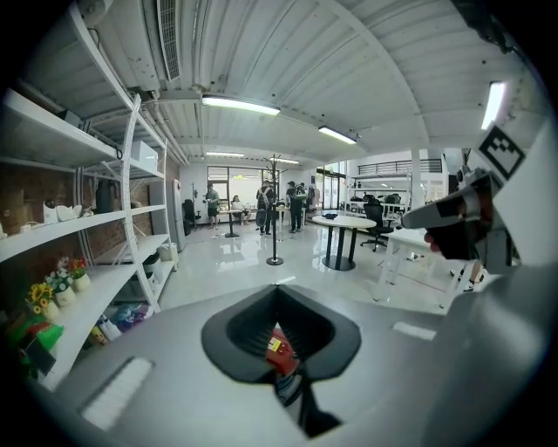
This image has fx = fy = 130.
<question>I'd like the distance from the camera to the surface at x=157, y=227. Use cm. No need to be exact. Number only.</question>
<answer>212</answer>
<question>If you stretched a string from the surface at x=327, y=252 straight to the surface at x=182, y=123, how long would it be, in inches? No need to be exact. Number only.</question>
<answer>164</answer>
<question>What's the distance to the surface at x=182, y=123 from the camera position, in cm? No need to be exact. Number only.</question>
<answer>220</answer>
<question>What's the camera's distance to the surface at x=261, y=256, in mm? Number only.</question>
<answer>2412</answer>
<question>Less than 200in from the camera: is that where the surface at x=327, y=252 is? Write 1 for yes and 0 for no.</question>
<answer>1</answer>
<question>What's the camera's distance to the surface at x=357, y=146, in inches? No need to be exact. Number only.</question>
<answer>127</answer>
